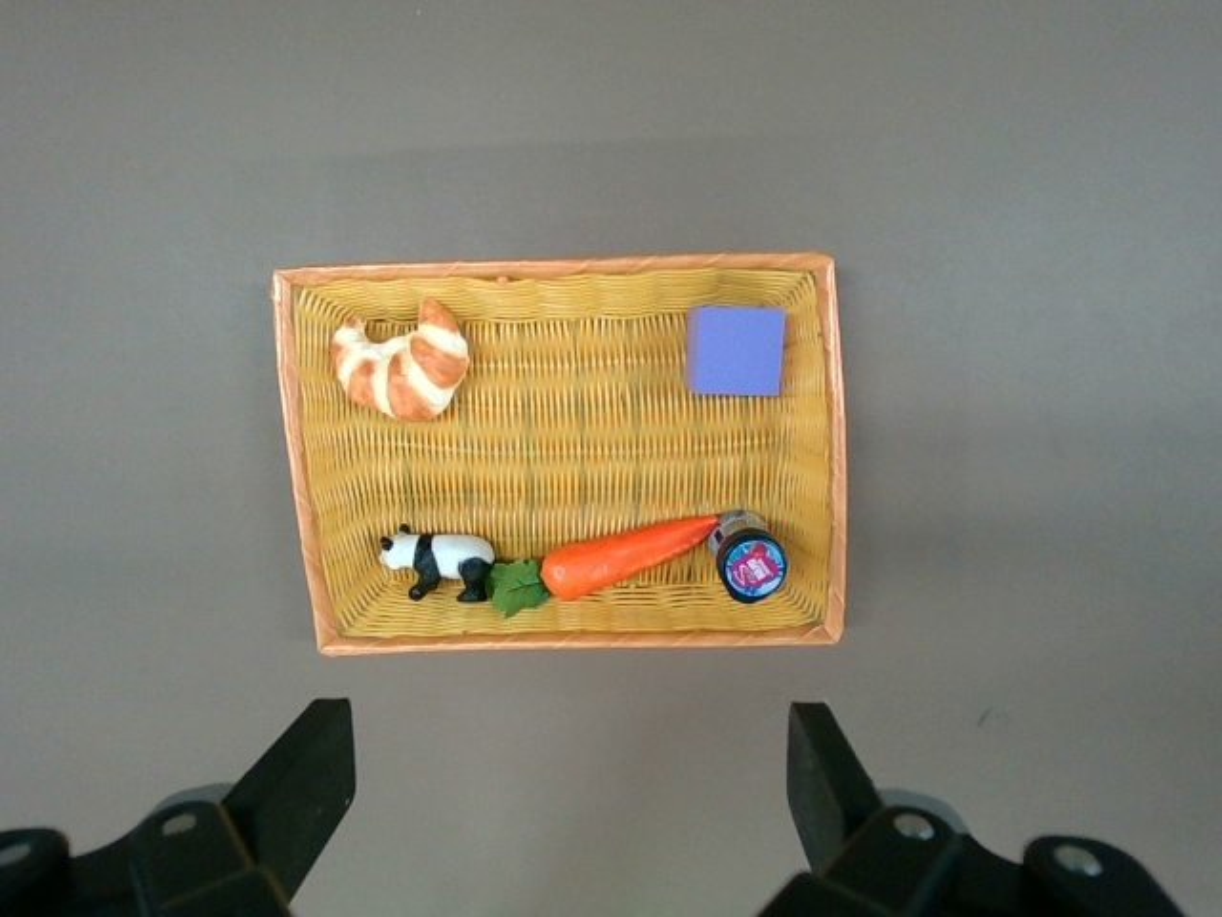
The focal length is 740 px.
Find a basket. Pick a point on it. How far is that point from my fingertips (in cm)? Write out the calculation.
Where the fingertips would meet: pixel (570, 746), depth: about 16.4 cm
Basket: pixel (575, 434), depth: about 58.7 cm
Forward = object depth - fingertip depth = 58.7 - 16.4 = 42.3 cm
Right of the fingertips: about -2.2 cm
Down from the fingertips: about -8.8 cm
Total distance = sqrt(forward^2 + right^2 + down^2) = sqrt(42.3^2 + (-2.2)^2 + (-8.8)^2) = 43.3 cm
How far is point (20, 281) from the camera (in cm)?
57.5
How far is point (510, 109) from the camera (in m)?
0.557
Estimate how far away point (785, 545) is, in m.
0.584
